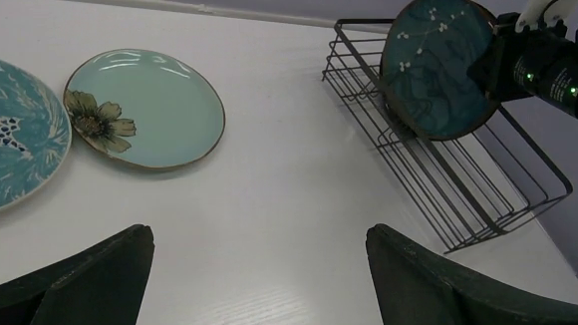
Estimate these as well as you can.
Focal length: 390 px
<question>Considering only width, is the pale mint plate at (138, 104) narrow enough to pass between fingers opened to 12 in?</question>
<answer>yes</answer>
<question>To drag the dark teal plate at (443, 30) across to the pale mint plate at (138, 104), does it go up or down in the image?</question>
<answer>down</answer>
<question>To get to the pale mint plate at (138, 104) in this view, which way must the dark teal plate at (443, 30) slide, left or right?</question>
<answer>left</answer>
